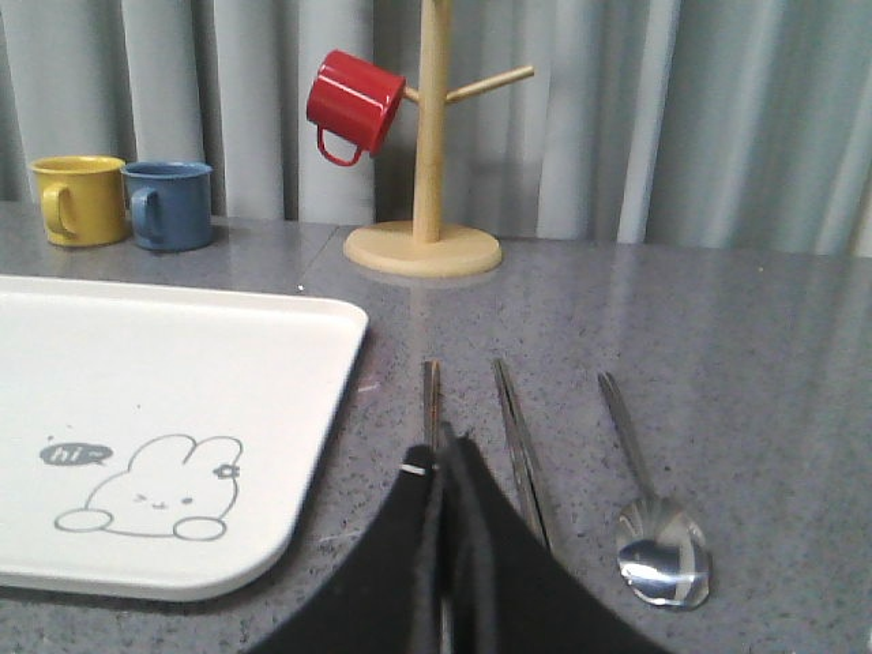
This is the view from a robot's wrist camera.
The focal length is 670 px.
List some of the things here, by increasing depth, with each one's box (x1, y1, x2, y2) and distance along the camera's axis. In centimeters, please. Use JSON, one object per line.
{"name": "silver spoon", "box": [598, 372, 711, 609], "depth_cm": 26.8}
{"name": "metal utensil handle", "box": [493, 358, 557, 557], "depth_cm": 28.7}
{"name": "white tray", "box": [0, 275, 367, 601], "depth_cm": 32.1}
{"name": "metal utensil handle", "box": [598, 372, 655, 497], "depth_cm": 36.5}
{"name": "metal utensil handle", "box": [424, 360, 440, 451], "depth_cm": 40.9}
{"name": "red mug", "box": [307, 50, 406, 166], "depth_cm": 56.5}
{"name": "yellow mug", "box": [30, 155, 129, 247], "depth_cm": 57.4}
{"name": "blue mug", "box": [121, 161, 213, 252], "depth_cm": 57.6}
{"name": "wooden mug rack", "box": [343, 0, 534, 278], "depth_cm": 61.6}

